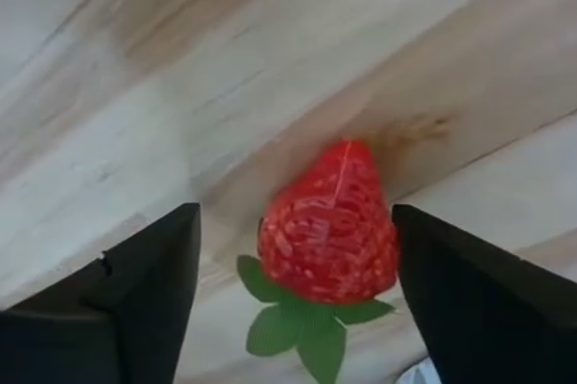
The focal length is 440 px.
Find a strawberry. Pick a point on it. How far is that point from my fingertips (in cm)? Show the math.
Where the fingertips would meet: at (297, 222), depth ≈ 11.0 cm
Strawberry: at (326, 249), depth ≈ 8.1 cm
Ahead = object depth - fingertip depth = 8.1 - 11.0 = -2.9 cm
Right of the fingertips ≈ 0.3 cm
Down from the fingertips ≈ 0.0 cm
Total distance = √(ahead² + right² + down²) = √((-2.9)² + 0.3² + 0.0²) = 2.9 cm
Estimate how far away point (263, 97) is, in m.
0.091
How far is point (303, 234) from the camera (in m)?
0.082
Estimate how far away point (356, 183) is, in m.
0.086
